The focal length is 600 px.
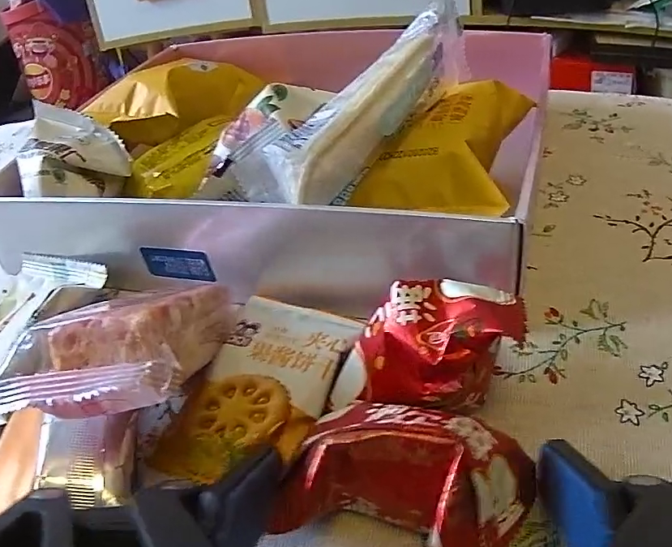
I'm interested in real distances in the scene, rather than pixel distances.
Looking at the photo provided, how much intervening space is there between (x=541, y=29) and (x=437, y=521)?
97.6 cm

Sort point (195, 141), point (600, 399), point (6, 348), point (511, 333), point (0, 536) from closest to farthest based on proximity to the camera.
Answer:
point (0, 536)
point (511, 333)
point (600, 399)
point (6, 348)
point (195, 141)

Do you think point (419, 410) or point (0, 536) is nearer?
point (0, 536)

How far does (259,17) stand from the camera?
3.411 ft

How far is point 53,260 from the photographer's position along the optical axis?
25.2 centimetres

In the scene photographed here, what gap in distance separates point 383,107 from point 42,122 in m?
0.177

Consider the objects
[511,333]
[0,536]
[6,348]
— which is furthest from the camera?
[6,348]

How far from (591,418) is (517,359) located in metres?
0.033

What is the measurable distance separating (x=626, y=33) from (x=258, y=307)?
0.905 meters

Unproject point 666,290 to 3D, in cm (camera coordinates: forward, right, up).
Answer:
(20.1, 12.2, -0.5)

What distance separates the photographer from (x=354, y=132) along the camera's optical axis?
210 millimetres

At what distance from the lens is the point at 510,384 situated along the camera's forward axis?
0.593 ft

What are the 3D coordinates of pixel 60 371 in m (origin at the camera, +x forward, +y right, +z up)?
(0.140, -0.070, -0.023)

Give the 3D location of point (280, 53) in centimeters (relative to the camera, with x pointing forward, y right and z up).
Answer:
(36.6, -3.7, 14.0)

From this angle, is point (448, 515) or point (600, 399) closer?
point (448, 515)

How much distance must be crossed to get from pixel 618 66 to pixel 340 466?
0.980 metres

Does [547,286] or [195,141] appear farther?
[195,141]

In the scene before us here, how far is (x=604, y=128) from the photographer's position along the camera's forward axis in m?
0.304

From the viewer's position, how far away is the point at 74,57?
1.287 meters

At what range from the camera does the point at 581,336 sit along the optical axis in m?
0.191

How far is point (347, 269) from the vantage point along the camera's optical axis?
0.200 m

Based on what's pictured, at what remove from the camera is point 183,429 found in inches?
6.68

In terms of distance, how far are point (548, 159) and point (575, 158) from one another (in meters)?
0.014
